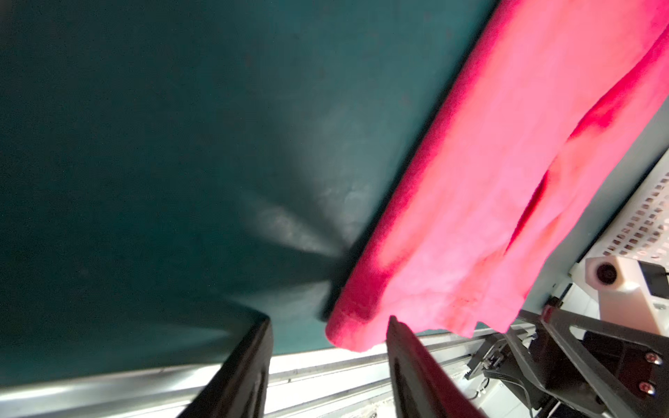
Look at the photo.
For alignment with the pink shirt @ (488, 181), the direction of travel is right.
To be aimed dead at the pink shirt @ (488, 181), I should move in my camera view up.
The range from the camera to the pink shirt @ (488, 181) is 4.7 inches.
